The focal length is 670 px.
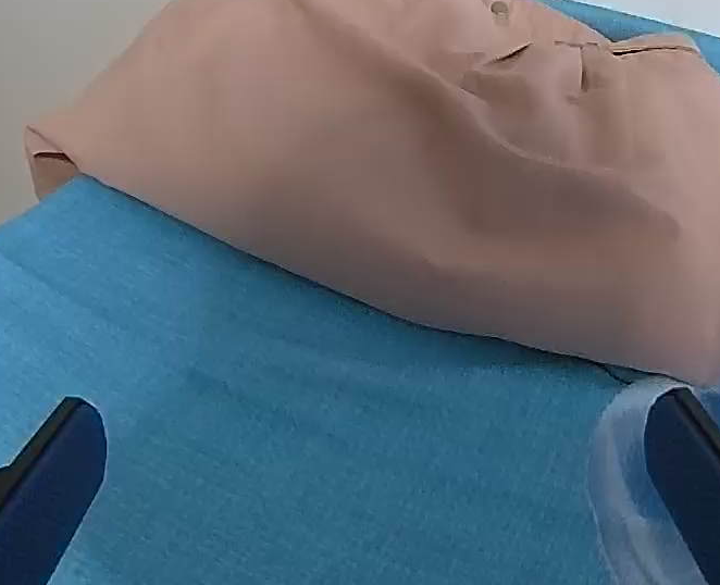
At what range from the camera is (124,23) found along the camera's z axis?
1.771 feet

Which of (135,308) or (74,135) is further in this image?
(74,135)

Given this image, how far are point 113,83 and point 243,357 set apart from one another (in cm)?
17.1

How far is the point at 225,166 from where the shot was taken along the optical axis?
0.830 feet

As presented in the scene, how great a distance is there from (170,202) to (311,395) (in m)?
0.107

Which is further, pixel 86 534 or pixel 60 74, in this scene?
pixel 60 74

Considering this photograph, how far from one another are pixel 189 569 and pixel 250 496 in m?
0.028

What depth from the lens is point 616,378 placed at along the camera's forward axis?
223 millimetres

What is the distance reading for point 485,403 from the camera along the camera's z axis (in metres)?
0.215

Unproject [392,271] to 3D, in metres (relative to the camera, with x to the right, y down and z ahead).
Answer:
(0.011, -0.007, 0.227)

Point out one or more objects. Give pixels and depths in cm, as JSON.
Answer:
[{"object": "blue flowered sheet", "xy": [326, 508], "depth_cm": 18.2}, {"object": "folded pink garment", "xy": [435, 171], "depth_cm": 23.9}]

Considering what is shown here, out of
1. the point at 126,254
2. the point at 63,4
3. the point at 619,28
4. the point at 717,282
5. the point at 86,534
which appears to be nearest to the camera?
the point at 86,534

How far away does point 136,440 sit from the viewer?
7.59 inches

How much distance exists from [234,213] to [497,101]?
113 millimetres

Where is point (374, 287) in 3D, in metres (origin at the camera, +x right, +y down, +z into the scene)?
(0.005, -0.002, 0.231)

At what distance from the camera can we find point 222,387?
8.36 inches

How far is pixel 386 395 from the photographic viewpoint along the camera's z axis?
0.216 metres

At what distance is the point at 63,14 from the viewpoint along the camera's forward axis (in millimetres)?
566
